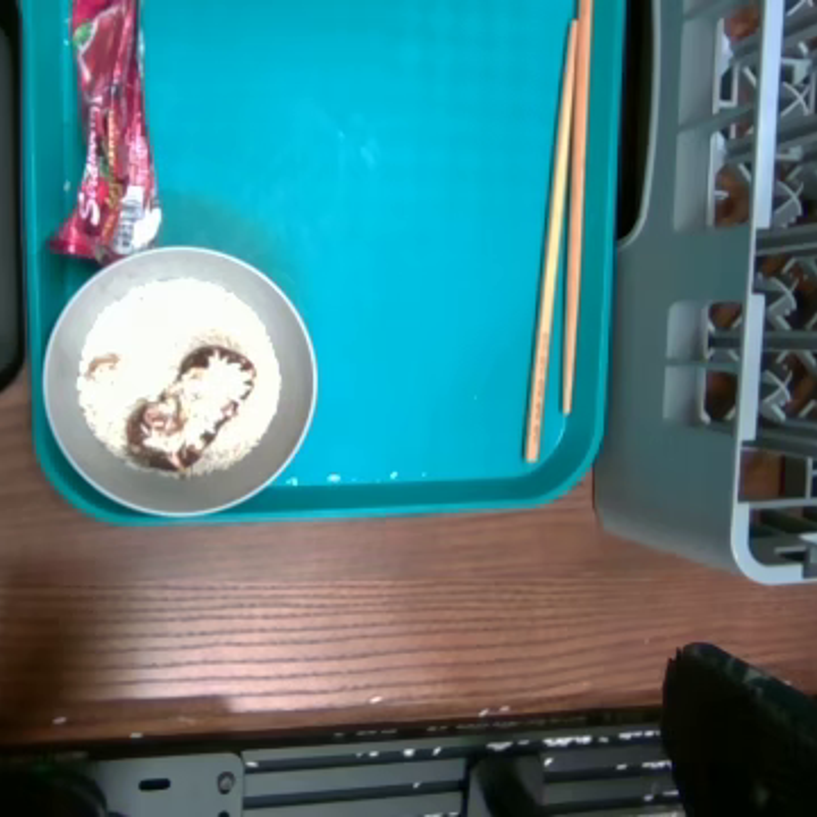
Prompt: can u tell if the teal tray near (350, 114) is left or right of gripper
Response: right

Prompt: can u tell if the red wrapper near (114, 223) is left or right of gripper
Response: left

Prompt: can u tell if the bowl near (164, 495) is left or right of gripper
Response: left

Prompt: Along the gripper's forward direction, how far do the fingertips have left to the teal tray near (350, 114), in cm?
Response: 33.6

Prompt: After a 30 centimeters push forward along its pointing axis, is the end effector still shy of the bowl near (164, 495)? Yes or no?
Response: no

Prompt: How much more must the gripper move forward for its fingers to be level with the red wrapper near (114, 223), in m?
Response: 0.251

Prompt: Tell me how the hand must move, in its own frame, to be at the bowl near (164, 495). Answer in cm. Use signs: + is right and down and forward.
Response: (-7.0, 11.4, 21.9)

